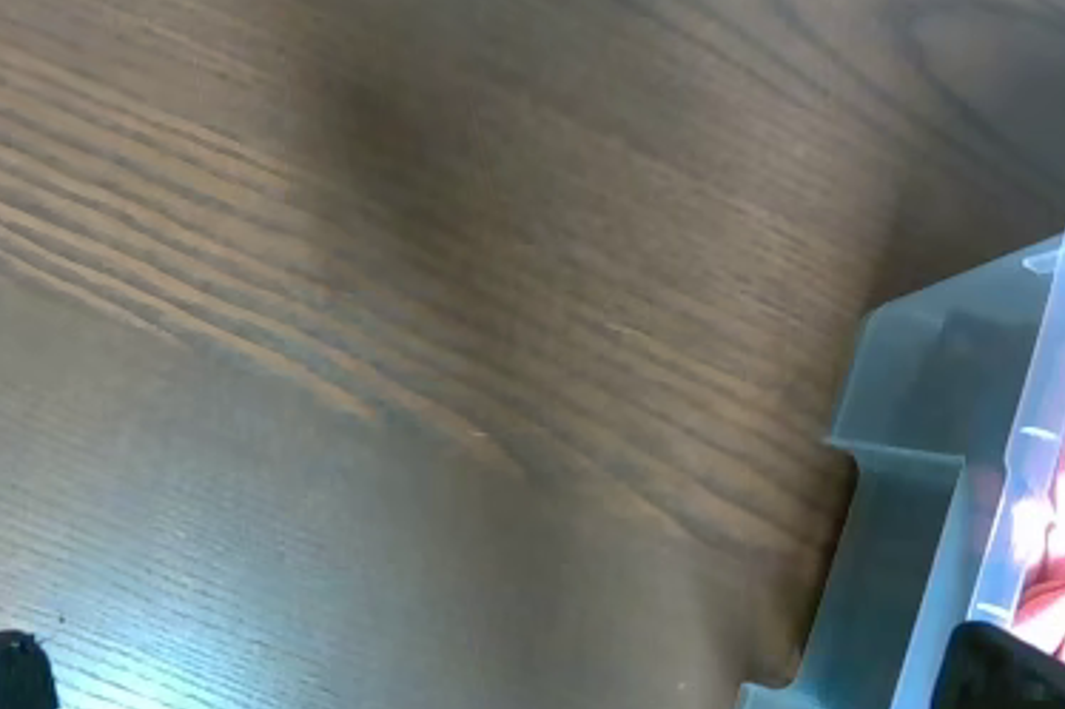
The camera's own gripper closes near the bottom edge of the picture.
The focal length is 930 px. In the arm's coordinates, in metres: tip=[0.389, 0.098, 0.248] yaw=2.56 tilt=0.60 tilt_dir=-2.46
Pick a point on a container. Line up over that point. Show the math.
Container: at (958, 400)
Spot straight below the gripper: (322, 515)
Error right in the picture ≈ 0.210 m
Error up in the picture ≈ 0.043 m
Picture right, in the arm's axes = (cos(yaw), sin(yaw)) = (cos(2.56), sin(2.56)) = (-0.836, 0.549)
Picture up, in the arm's axes = (-sin(yaw), cos(yaw)) = (-0.549, -0.836)
Move = error right * picture right + error up * picture up = 0.210 * (-0.836, 0.549) + 0.043 * (-0.549, -0.836) = (-0.199, 0.079) m
Goal = tip + move = (0.389, 0.098) + (-0.199, 0.079) = (0.190, 0.177) m
Distance to move = sqrt((-0.199)^2 + 0.079^2) = 0.214 m
Lined up before the move (within 0.02 m)? 0.214 >= 0.02, so no
